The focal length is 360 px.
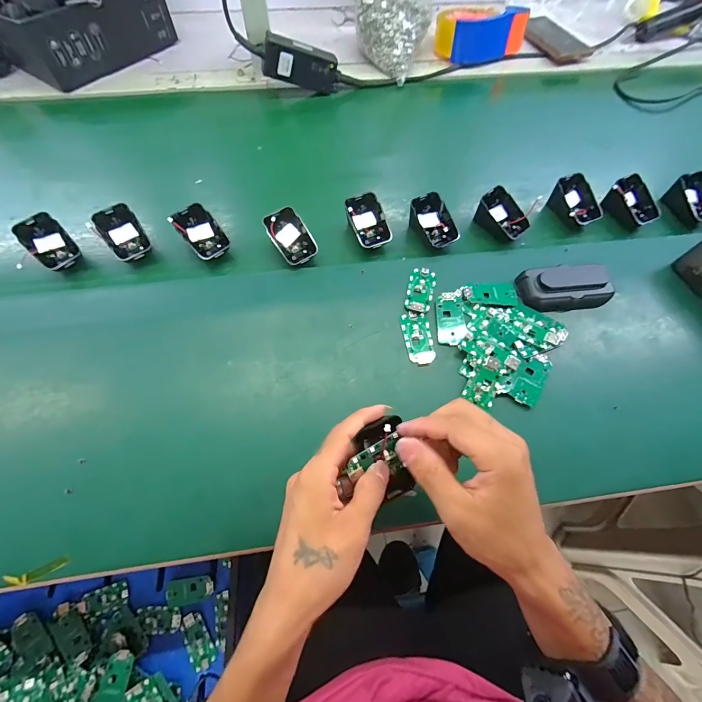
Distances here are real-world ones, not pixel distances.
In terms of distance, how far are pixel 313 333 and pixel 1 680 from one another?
1.904 feet

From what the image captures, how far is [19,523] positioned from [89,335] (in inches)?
7.37

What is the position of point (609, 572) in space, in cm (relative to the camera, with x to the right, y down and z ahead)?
(60.2, 51.6, 83.0)

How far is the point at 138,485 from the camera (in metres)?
0.338

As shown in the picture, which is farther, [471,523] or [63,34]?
[63,34]

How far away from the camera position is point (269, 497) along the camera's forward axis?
1.073 ft

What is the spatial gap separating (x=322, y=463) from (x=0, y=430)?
1.093ft

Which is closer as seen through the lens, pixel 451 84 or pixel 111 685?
pixel 111 685

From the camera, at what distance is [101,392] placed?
1.209ft

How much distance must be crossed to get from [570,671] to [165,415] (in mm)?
395

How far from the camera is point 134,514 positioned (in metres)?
0.327

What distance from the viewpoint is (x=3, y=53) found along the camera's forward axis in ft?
1.993

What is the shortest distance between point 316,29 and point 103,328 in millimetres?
717

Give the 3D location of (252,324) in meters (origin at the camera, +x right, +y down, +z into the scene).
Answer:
(-0.112, -0.030, 0.406)

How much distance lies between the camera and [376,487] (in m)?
0.264

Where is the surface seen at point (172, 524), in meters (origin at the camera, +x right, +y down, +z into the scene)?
(-0.161, 0.156, 0.322)

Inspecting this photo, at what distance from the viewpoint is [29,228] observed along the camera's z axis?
1.368ft

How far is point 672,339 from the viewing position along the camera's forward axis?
1.385 feet

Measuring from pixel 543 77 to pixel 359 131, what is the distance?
0.372 m

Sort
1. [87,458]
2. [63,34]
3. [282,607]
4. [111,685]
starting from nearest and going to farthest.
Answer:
1. [282,607]
2. [87,458]
3. [111,685]
4. [63,34]

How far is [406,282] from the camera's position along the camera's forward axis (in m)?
0.429

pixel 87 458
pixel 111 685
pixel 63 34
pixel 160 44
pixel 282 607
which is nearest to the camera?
pixel 282 607

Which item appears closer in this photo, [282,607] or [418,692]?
[282,607]
